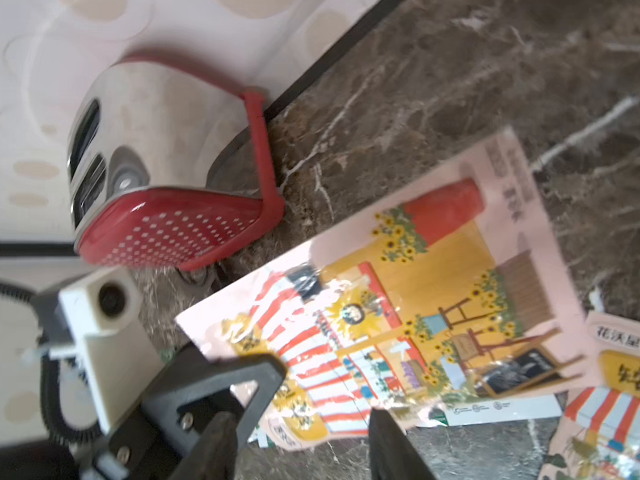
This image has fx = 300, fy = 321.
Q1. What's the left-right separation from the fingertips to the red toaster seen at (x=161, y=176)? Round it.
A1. Left: 14 centimeters.

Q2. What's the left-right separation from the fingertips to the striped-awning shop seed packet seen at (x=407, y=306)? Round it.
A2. Right: 5 centimeters.

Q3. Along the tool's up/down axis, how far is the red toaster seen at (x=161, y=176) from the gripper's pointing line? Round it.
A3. Up: 2 centimeters.

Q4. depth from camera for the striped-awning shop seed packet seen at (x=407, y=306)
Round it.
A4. 13 centimeters.

